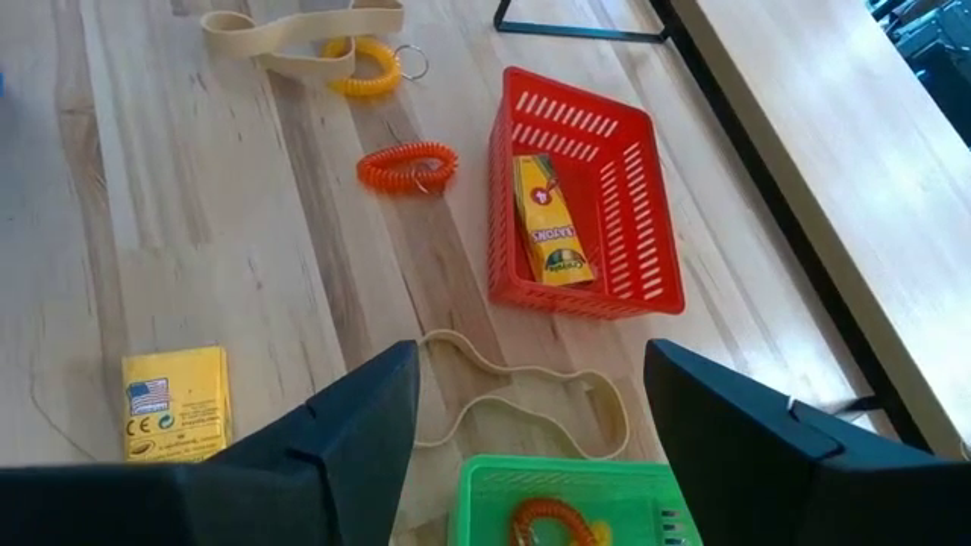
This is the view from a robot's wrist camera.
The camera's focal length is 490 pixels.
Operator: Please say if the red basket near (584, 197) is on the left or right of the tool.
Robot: For the red basket near (584, 197), it's right.
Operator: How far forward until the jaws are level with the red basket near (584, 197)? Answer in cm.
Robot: Roughly 27.1 centimeters.
